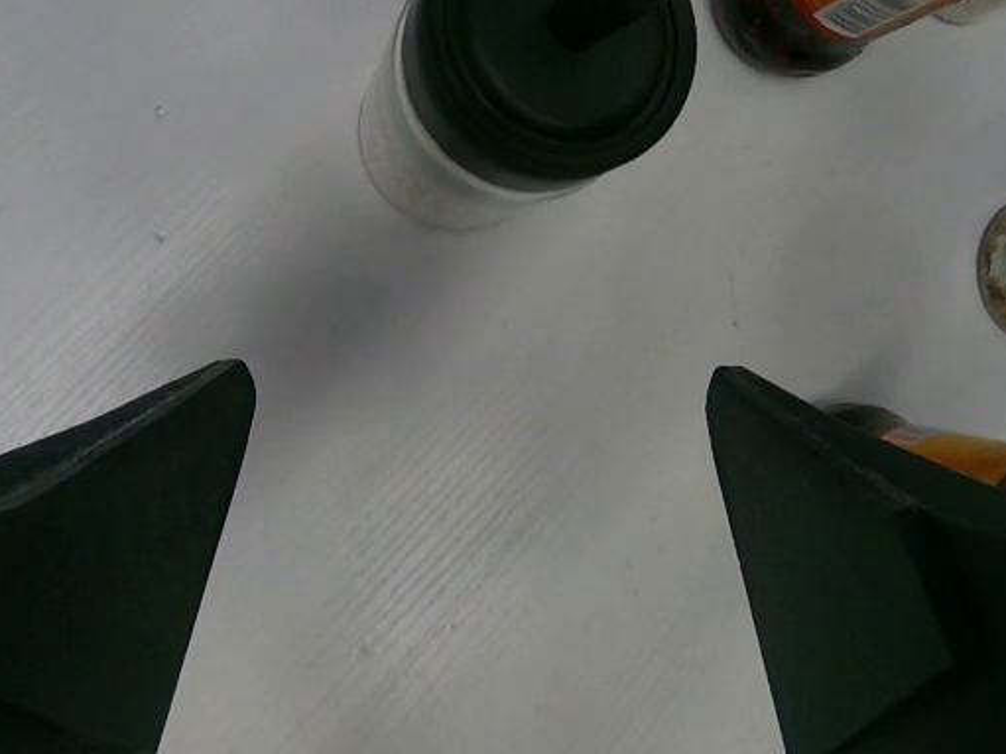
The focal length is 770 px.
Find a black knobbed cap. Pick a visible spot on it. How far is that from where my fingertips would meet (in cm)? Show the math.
Where the fingertips would meet: at (479, 382), depth ≈ 14.9 cm
Black knobbed cap: at (546, 56), depth ≈ 14.9 cm
Ahead = object depth - fingertip depth = 14.9 - 14.9 = 0.0 cm
Right of the fingertips ≈ 1.3 cm
Down from the fingertips ≈ -6.3 cm
Straight-line distance = sqrt(ahead^2 + right^2 + down^2) = sqrt(0.0^2 + 1.3^2 + (-6.3)^2) = 6.4 cm
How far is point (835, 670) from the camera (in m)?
0.094
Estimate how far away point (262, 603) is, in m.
0.237
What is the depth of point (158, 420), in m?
0.114
